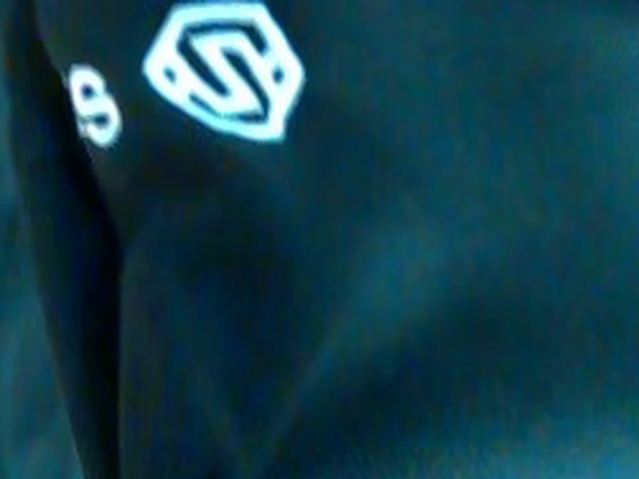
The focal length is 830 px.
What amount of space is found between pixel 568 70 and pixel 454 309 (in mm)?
51

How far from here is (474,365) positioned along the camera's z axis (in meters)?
0.164

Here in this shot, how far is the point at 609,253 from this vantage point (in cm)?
17.7

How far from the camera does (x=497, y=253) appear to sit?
6.65 inches

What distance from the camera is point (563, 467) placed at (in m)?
0.168

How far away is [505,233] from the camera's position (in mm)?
169

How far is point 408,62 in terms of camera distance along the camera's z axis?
0.159m

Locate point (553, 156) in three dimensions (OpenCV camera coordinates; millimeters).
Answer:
(45, -16, 171)

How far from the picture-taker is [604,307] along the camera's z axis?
177 millimetres

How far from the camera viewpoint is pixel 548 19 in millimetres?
167

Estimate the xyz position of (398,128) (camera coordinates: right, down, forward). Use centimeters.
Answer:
(1.4, -2.1, 15.9)

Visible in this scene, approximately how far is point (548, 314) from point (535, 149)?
0.107ft

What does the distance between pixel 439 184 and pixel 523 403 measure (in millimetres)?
45

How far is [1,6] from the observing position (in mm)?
146

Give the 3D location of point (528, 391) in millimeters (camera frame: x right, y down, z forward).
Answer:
(40, 29, 168)
